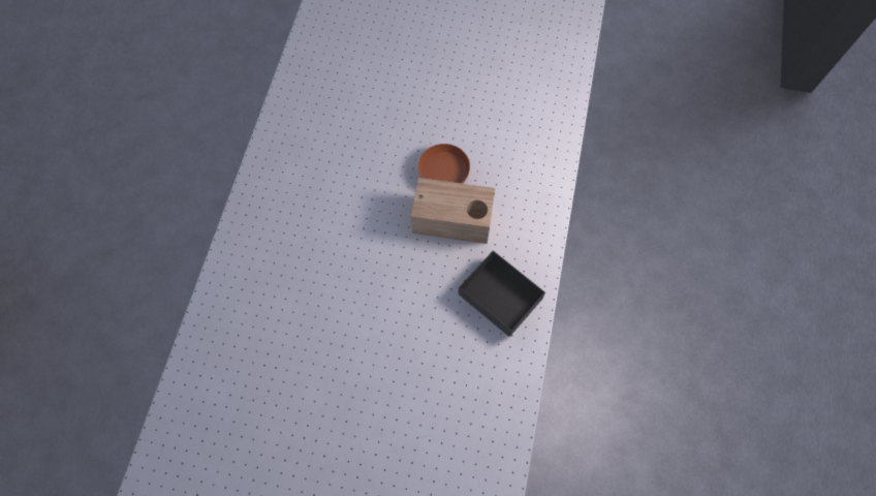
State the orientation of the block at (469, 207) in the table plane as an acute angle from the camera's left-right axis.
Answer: ~9°.
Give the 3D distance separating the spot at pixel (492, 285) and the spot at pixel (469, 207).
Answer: ~5 inches.
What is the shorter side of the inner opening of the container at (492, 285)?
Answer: ~3 inches.
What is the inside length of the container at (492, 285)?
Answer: ~4 inches.
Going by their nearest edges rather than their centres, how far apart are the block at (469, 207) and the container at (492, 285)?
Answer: ~1 inch.
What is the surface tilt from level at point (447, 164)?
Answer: ~0°.
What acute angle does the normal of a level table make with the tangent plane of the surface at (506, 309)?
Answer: ~90°.
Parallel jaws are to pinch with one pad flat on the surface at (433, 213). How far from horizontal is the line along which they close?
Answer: ~88°.
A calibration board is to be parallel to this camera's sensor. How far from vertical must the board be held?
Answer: ~68°.
